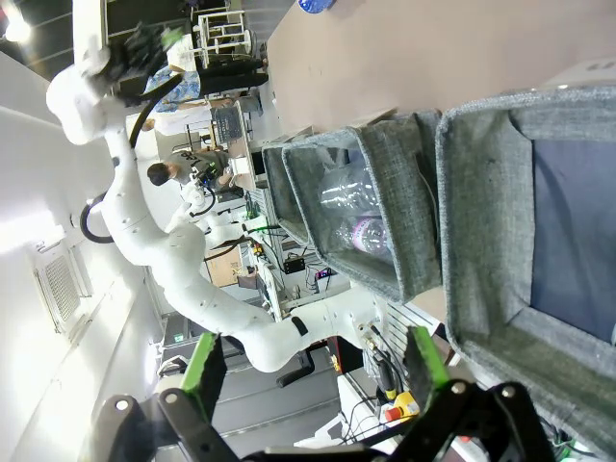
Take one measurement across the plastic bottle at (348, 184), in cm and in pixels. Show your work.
Physical size ≈ 8.2 cm
Edges: (347, 166), (350, 215)
Size in the image = √((350 - 347)² + (215 - 166)²) = 49 px
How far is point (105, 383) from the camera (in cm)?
274.9
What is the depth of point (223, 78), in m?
4.13
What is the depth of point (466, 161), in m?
0.27
